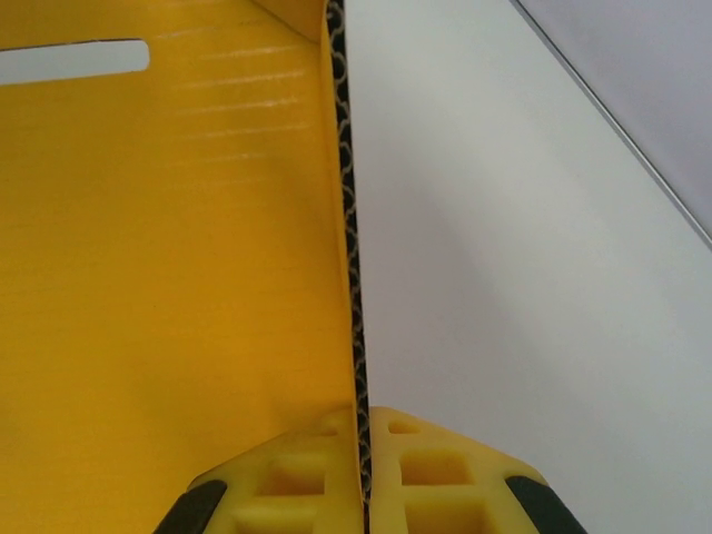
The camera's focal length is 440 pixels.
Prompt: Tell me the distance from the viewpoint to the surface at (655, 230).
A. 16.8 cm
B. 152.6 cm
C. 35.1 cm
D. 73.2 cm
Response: C

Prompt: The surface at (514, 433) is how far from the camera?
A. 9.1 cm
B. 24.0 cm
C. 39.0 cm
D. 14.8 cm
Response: B

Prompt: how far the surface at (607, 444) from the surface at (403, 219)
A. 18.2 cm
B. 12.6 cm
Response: A

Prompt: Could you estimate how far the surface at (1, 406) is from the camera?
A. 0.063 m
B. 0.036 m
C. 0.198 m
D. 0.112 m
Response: D

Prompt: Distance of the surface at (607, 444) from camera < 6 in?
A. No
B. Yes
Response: A

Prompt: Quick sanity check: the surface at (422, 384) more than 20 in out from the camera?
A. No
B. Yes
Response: A

